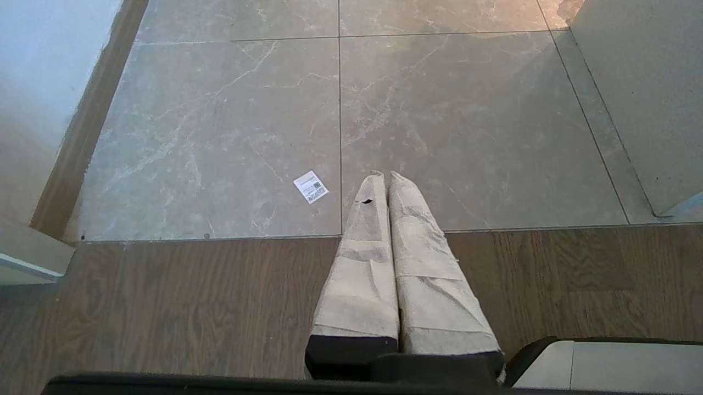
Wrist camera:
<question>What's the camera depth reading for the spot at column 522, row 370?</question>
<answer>41.5 centimetres.</answer>
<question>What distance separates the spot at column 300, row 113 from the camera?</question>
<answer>90.0 centimetres.</answer>
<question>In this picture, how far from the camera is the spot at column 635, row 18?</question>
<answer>78.4 centimetres.</answer>
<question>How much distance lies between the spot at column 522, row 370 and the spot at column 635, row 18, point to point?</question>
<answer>83.3 centimetres.</answer>
